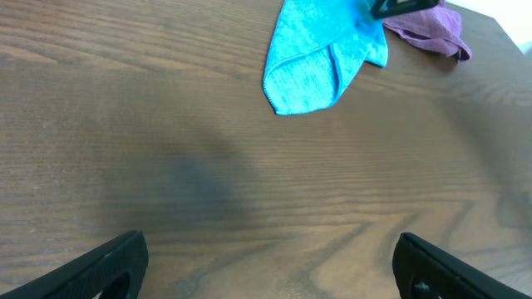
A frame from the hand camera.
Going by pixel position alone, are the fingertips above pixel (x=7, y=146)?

No.

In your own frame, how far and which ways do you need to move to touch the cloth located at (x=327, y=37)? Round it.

I'd say 0.09 metres right, 0.05 metres up and 0.36 metres forward.

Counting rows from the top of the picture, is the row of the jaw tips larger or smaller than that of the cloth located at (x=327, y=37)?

The row number is larger for the jaw tips.

